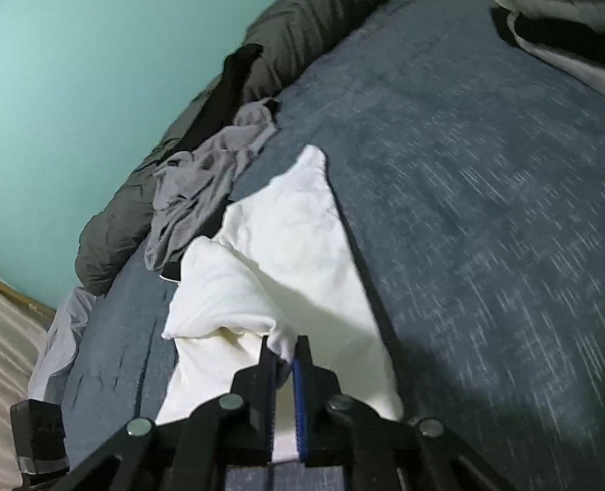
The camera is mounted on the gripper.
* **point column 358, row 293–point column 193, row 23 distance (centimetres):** 111.7
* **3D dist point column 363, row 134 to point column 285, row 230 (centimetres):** 15.2
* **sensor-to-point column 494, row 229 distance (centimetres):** 15.3
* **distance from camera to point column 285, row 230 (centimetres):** 30.8
